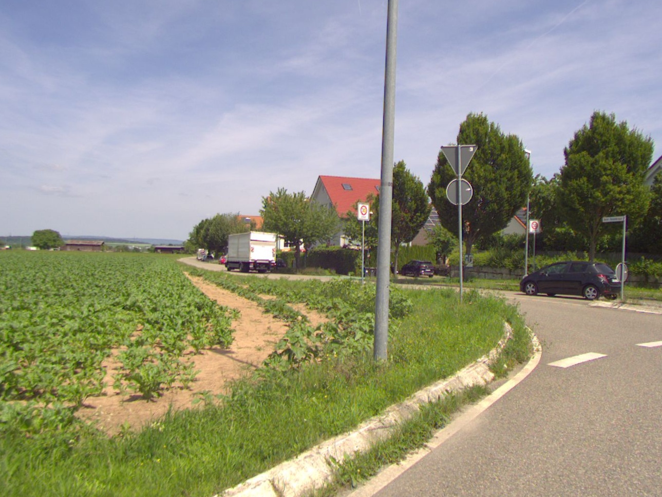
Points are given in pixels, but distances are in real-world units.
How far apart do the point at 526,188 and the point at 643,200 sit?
6.87 metres

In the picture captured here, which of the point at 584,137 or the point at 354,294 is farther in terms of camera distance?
the point at 584,137

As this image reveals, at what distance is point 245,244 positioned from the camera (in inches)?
1834

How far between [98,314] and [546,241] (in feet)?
101

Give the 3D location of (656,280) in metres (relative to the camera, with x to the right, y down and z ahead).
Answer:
(17.21, 1.60, 27.70)

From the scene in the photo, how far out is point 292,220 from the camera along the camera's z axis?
4633cm

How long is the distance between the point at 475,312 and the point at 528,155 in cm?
2195

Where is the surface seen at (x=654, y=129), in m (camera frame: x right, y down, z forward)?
(15.01, -5.30, 24.07)

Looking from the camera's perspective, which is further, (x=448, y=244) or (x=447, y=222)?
(x=448, y=244)

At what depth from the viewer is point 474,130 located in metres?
30.5

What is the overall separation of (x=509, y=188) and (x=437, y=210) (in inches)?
164

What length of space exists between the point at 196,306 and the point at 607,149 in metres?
20.2

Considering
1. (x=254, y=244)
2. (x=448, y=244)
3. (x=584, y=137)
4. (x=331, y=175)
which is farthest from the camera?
(x=331, y=175)

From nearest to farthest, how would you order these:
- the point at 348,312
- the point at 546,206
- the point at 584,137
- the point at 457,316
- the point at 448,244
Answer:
the point at 457,316
the point at 348,312
the point at 584,137
the point at 546,206
the point at 448,244

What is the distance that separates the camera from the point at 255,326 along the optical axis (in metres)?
13.0

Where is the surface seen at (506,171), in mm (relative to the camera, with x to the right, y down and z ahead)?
(9726, -4101, 28659)

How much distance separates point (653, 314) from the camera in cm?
1383

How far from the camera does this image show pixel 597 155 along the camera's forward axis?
24.3m

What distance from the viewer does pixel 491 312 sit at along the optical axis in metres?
9.75

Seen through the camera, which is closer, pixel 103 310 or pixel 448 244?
pixel 103 310

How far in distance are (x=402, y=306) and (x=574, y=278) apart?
32.3 feet

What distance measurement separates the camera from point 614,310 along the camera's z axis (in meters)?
14.7

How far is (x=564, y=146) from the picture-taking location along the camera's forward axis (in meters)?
26.0
